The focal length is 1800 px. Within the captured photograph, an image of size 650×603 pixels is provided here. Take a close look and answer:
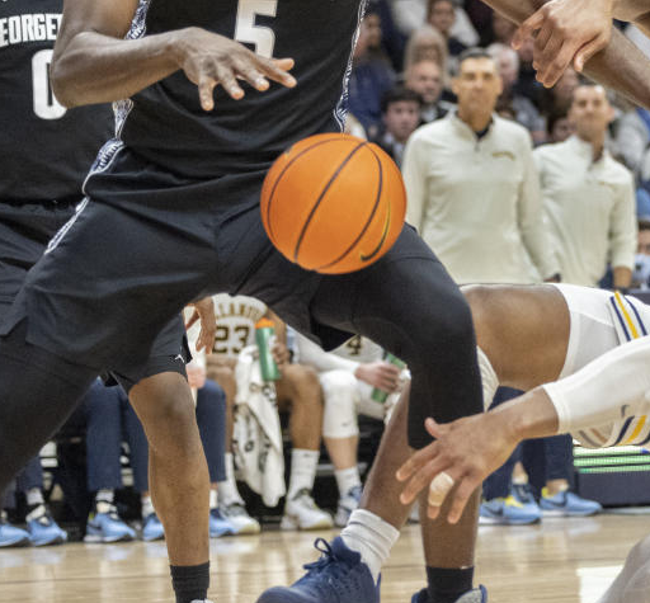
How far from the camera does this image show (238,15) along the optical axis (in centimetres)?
408

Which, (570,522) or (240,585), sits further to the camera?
(570,522)

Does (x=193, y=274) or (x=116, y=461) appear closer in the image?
(x=193, y=274)

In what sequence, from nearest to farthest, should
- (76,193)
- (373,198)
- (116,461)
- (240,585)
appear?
1. (373,198)
2. (76,193)
3. (240,585)
4. (116,461)

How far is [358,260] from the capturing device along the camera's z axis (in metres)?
3.87

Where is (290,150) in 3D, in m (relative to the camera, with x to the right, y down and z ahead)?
(-0.08, -0.33, 3.97)

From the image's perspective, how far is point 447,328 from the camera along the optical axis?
389 cm

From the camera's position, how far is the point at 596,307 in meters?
4.59

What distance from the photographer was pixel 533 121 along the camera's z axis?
42.7 feet

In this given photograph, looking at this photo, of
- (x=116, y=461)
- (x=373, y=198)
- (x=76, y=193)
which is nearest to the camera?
(x=373, y=198)

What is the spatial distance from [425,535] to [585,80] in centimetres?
885

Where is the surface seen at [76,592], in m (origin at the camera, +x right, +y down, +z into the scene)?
(-1.02, 1.19, 7.45)

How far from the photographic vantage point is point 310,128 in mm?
4200

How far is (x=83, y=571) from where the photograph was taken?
26.9 feet

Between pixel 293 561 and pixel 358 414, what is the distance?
8.25 ft

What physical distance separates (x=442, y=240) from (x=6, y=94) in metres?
4.91

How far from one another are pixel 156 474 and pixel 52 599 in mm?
2134

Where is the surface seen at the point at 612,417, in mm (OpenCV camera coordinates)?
(625, 251, 3890)

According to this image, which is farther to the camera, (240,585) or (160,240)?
(240,585)

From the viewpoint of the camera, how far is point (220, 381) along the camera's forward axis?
9999 millimetres

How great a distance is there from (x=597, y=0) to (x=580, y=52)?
0.16 meters

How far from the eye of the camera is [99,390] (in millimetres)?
9588

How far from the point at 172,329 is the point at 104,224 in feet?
4.00
